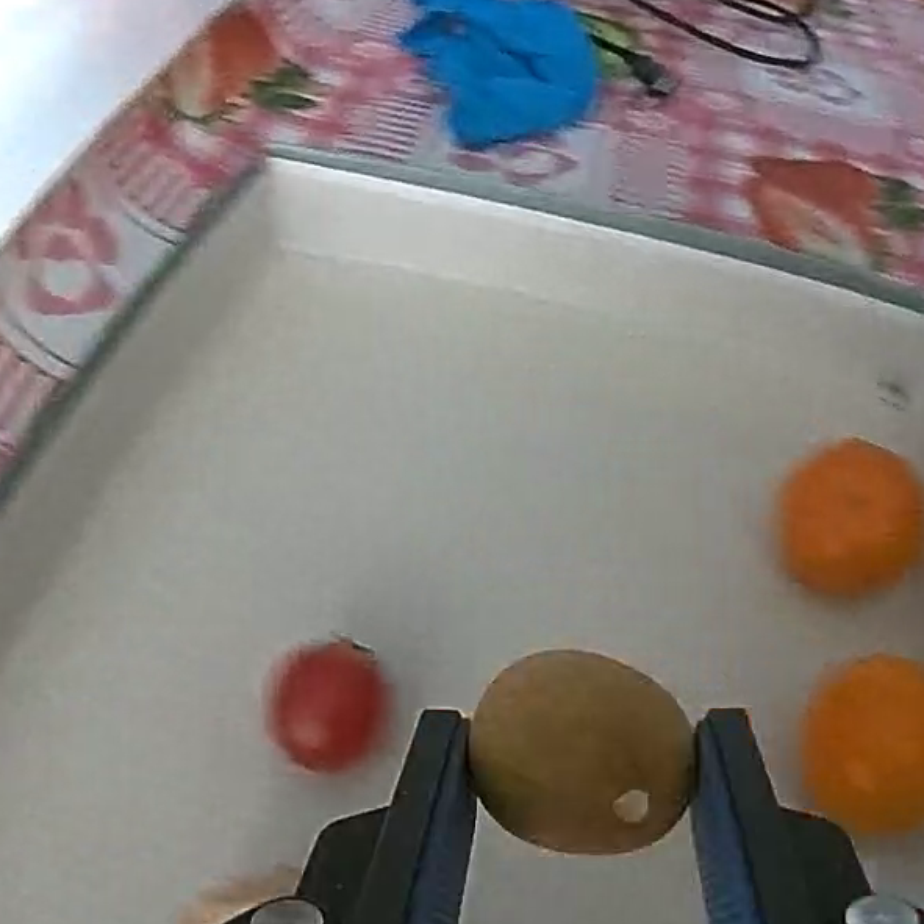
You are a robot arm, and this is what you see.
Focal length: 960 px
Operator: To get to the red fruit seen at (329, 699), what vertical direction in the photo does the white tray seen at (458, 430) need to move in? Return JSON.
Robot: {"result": "down"}
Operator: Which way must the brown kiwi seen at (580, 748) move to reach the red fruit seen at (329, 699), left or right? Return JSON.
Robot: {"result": "left"}
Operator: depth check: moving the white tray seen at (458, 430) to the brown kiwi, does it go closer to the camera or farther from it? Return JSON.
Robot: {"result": "closer"}
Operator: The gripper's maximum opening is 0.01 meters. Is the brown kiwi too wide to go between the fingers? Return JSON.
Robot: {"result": true}
